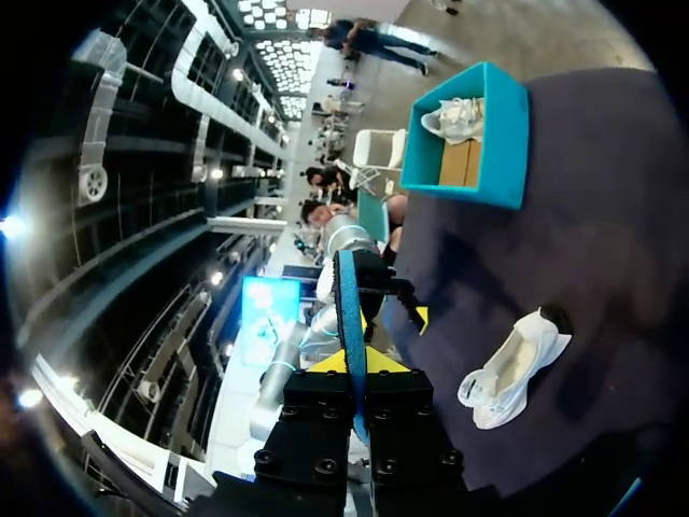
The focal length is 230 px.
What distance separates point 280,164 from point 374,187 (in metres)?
4.690

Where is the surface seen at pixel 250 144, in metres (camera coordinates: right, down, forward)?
(-3.587, -3.936, 6.072)

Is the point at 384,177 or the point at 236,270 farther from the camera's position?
the point at 236,270

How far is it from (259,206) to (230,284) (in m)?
2.826

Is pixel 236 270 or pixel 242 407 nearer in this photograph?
pixel 242 407

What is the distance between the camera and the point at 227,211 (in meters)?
6.136

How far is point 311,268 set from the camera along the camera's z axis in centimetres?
502.1

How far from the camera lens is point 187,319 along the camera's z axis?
4.330 meters

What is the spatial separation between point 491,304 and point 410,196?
0.598 m

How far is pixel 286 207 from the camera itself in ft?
22.523

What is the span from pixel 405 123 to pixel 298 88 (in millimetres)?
5559

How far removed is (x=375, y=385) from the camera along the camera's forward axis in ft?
0.264

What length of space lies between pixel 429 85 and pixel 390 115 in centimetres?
131.3

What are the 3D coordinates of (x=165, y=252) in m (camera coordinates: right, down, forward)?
(-4.174, -0.262, 3.539)

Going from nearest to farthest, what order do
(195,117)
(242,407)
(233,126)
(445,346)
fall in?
(445,346) < (242,407) < (195,117) < (233,126)

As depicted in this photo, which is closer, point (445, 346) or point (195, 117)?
point (445, 346)

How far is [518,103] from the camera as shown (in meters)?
0.295

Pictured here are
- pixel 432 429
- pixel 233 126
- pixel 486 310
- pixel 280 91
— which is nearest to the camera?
pixel 432 429

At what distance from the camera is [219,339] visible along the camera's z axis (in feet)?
16.493

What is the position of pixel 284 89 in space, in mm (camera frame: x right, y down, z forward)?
(-2532, -5916, 5681)

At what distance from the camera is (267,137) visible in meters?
6.330

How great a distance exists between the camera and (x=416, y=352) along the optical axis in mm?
761

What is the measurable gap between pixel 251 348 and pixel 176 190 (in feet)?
14.954
